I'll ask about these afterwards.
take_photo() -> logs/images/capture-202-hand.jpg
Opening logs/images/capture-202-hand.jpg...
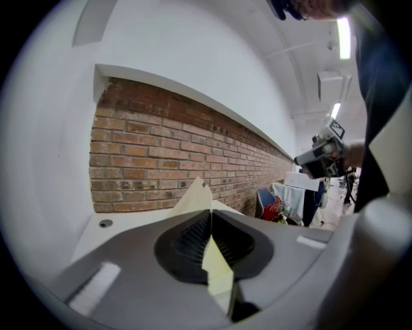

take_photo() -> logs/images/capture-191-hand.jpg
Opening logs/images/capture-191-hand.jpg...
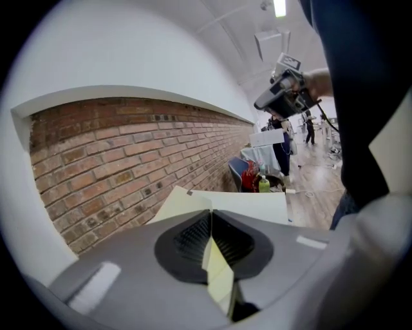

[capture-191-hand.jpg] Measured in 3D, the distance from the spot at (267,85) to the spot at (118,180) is 220 inches.
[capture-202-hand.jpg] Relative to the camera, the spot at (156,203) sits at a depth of 19 inches.
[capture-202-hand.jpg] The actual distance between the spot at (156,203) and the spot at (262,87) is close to 62 inches.
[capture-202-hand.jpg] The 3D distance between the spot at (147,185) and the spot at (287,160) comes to 140 inches.
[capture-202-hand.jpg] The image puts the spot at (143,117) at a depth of 17 inches.
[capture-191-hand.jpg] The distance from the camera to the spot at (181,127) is 29 inches.
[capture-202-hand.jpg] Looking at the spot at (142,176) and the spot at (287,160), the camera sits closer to the spot at (142,176).
